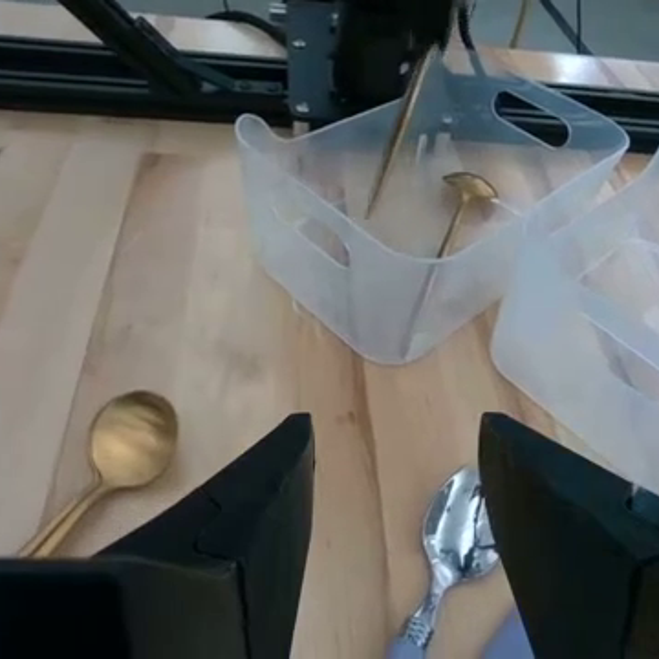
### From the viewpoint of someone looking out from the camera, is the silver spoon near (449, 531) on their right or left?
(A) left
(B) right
(B)

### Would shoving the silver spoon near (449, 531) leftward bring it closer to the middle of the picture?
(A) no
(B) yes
(B)

